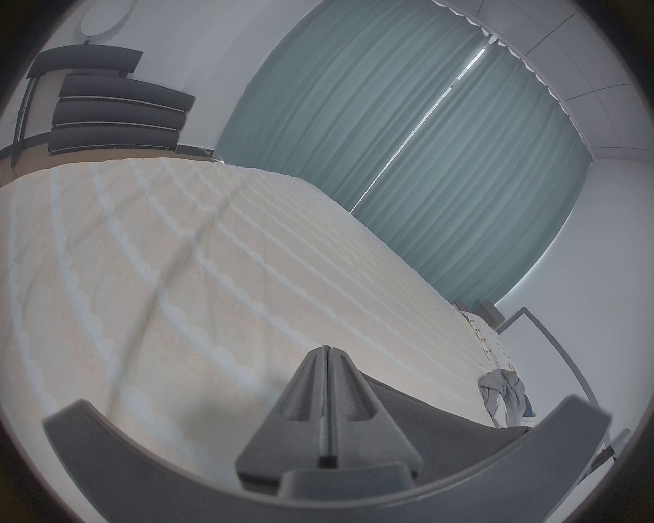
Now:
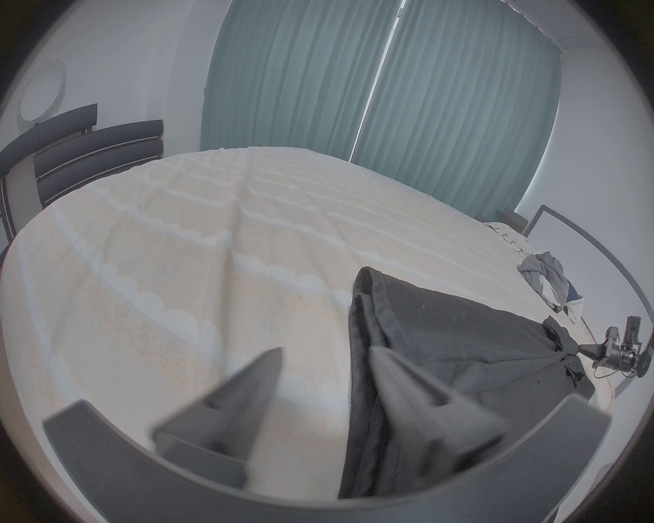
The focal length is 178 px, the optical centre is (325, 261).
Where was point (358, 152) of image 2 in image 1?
[363, 204]
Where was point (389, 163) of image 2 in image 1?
[389, 225]
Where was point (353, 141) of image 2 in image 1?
[362, 192]
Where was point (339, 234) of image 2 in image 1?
[268, 364]
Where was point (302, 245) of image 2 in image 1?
[210, 383]
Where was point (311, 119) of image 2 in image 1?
[332, 155]
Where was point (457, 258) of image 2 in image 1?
[412, 389]
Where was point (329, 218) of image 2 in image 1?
[270, 328]
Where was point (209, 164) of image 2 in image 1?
[186, 183]
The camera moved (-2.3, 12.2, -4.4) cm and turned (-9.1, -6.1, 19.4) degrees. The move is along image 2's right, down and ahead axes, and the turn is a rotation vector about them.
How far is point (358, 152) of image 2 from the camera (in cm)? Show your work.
In image 1: (363, 204)
Lens distortion: too large to triangulate
Estimated depth ≈ 131.0 cm
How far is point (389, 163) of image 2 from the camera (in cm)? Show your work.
In image 1: (389, 225)
Lens distortion: too large to triangulate
Estimated depth ≈ 130.7 cm
